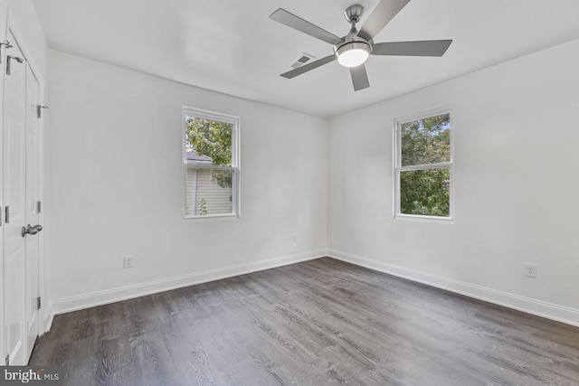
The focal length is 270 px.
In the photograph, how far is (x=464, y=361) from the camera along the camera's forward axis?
1894 millimetres

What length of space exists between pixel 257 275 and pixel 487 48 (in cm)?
368

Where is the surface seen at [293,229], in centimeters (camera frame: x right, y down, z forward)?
(7, 61, 446)

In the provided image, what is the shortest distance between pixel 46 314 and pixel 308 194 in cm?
356

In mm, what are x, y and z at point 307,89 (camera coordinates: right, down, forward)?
(234, -1377, 3523)

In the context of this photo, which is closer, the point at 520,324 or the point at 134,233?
the point at 520,324

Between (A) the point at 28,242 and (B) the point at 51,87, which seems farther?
(B) the point at 51,87

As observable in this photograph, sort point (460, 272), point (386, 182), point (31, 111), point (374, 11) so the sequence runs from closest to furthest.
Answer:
point (374, 11) < point (31, 111) < point (460, 272) < point (386, 182)

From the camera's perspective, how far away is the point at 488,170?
294 centimetres

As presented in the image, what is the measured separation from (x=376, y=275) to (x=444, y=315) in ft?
4.04

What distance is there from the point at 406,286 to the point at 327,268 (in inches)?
46.8

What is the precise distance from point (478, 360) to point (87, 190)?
3717mm

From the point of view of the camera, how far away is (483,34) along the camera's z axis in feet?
7.56

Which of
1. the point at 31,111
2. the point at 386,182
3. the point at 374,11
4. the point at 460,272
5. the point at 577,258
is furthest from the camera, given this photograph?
the point at 386,182

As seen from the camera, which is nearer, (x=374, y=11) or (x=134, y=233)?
(x=374, y=11)

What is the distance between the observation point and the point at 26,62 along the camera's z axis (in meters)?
1.81

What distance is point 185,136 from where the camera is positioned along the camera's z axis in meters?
3.39

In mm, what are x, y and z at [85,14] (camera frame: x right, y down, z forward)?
(-1590, -1389, 2074)

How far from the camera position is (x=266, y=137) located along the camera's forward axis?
4.13m

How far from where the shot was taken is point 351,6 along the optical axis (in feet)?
6.36

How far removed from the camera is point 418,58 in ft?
8.87

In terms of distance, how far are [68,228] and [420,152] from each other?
164 inches

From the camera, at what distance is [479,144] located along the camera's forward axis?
300cm
